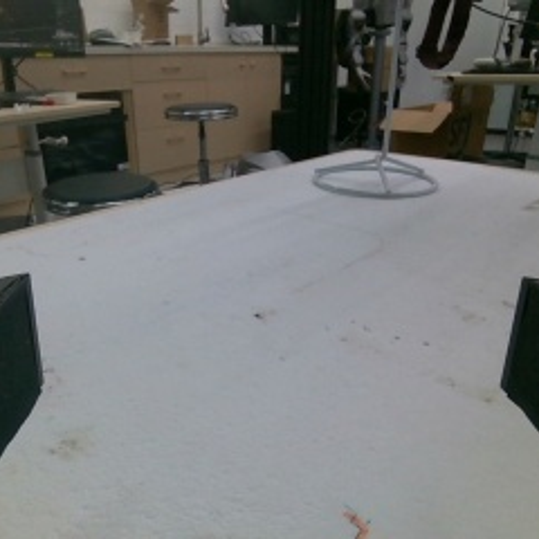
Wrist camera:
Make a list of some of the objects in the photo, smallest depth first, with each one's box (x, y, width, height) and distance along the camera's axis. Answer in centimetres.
- white wire stand: [312, 0, 126, 200]; 52.5 cm
- black round stool: [43, 171, 116, 45]; 128.9 cm
- black round stool: [164, 103, 74, 81]; 200.2 cm
- cardboard box: [391, 85, 101, 74]; 223.4 cm
- wooden drawer cabinet: [18, 56, 112, 36]; 250.4 cm
- wooden drawer cabinet: [133, 54, 74, 29]; 278.9 cm
- wooden drawer cabinet: [133, 81, 74, 49]; 281.7 cm
- wooden drawer cabinet: [137, 126, 61, 49]; 296.4 cm
- wooden drawer cabinet: [207, 54, 74, 108]; 321.6 cm

